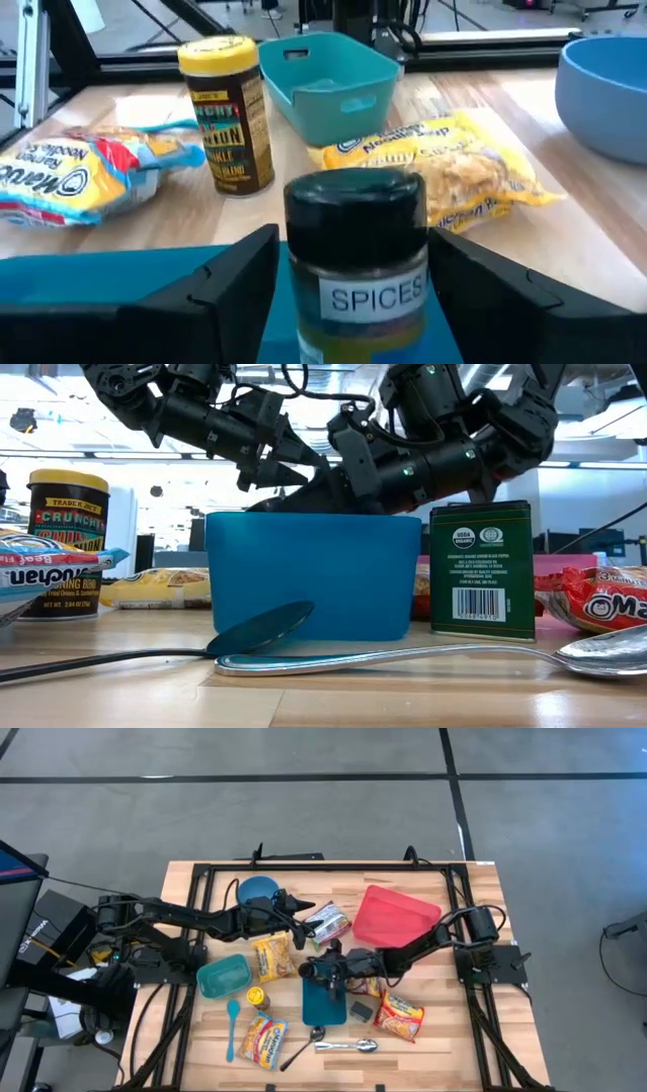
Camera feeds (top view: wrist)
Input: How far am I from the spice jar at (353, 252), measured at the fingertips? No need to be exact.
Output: Approximately 3cm
